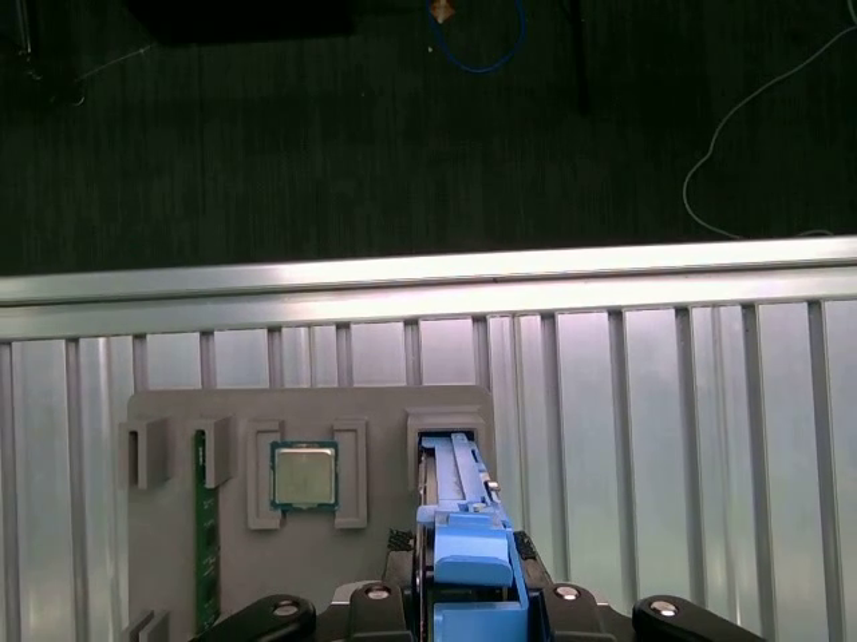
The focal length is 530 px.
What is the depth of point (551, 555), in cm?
30.5
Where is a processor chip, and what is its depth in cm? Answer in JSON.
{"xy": [301, 464], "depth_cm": 28.5}
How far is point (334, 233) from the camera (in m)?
1.125
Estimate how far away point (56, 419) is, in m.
0.303
